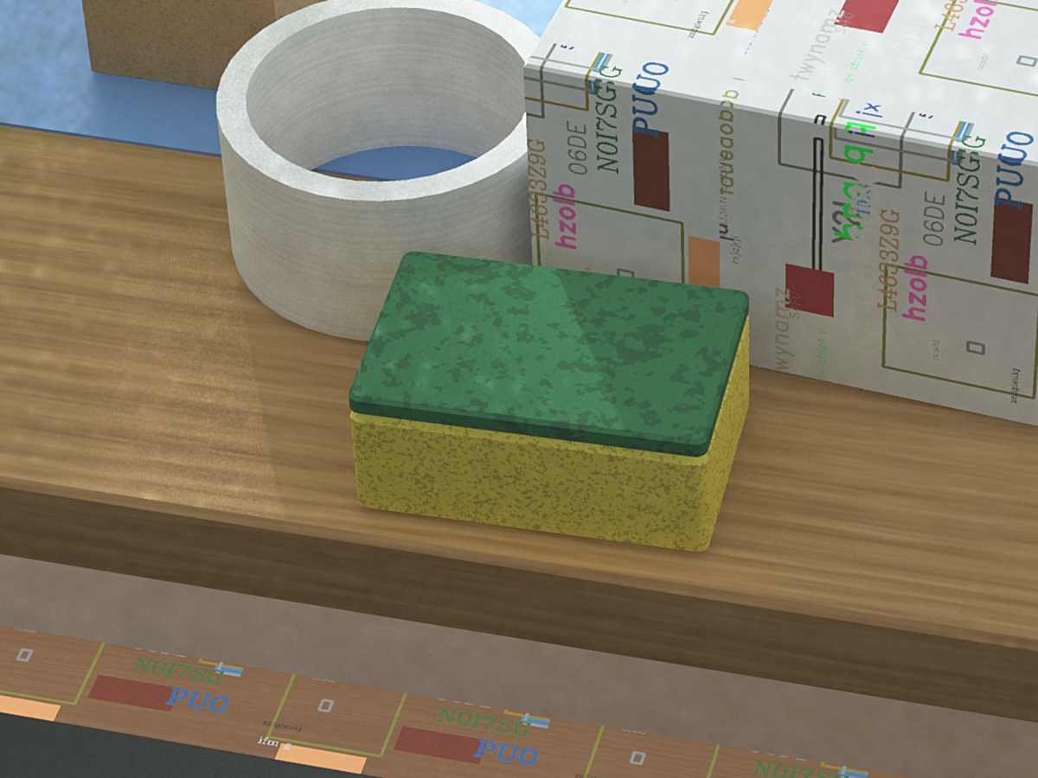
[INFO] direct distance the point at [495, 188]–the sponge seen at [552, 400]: 8 cm.
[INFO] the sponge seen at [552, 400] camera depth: 98 cm.
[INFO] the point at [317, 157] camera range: 111 cm.
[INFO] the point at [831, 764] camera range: 220 cm.
